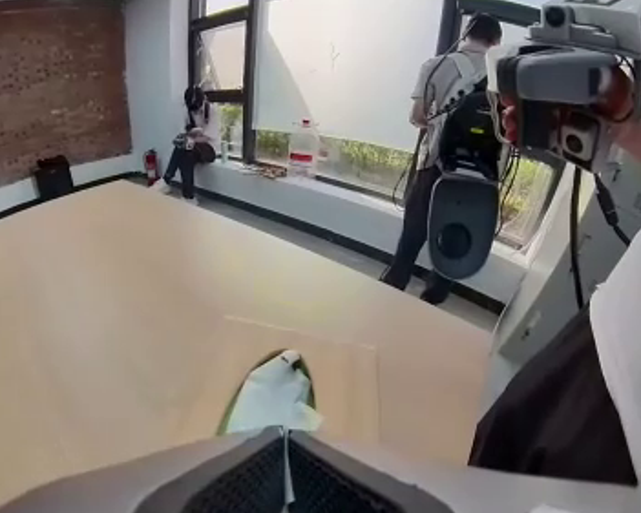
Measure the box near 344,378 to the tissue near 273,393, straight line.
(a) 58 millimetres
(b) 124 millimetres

b

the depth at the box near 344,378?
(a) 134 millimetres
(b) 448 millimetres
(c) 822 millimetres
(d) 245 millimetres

d

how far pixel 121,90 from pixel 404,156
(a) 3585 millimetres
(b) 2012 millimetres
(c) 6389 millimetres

a

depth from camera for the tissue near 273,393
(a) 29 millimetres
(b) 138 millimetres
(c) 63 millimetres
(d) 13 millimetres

b

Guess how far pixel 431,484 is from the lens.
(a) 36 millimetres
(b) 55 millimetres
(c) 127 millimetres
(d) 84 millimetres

b

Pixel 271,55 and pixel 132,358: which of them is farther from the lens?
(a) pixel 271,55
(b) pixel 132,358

a

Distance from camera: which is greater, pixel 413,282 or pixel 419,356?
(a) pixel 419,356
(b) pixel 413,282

b

